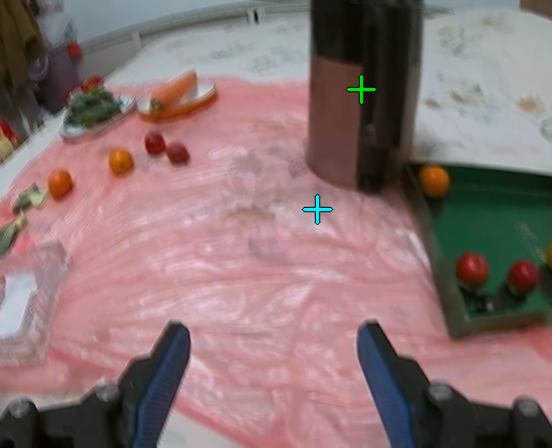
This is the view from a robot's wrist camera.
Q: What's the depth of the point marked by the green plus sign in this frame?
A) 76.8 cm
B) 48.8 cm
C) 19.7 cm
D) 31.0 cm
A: D
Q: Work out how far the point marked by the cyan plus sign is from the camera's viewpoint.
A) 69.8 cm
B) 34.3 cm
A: B
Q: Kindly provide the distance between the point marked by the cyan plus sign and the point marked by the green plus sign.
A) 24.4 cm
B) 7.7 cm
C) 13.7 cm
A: C
